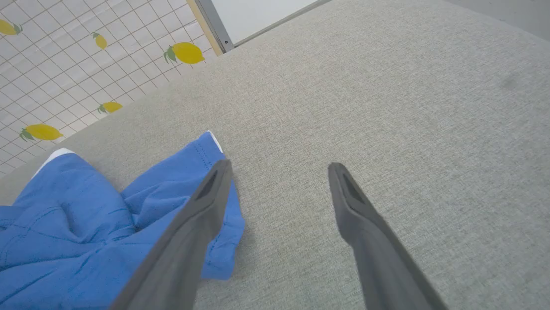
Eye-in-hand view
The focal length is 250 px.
How far is the lemon-patterned tiled wall at column 52, row 41 from where the picture was taken?
a: 190mm
b: 354mm
c: 1232mm
d: 660mm
d
What's the z-distance of the spot at pixel column 160, row 274 from the camera?
a: 38mm
b: 61mm
b
If I'm looking through this camera, how far away is the spot at pixel column 308, row 303?
a: 81mm
b: 150mm
c: 523mm
d: 280mm
b
what is distance of the spot at pixel column 78, row 281 to the camera
a: 163mm
b: 273mm
a
Camera-to-spot at pixel column 299, row 176 range?
a: 199mm
b: 117mm
c: 69mm
d: 40mm
a
Pick the farther one: the spot at pixel column 12, row 26 or the spot at pixel column 510, row 241.
a: the spot at pixel column 12, row 26
b: the spot at pixel column 510, row 241
a
Tell me if the spot at pixel column 266, row 62 is beyond 170mm from the camera.
a: Yes
b: No
a
How far is the spot at pixel column 160, row 274 from the lemon-patterned tiled wall at column 52, row 41?
a: 531mm
b: 927mm
c: 304mm
d: 174mm
b
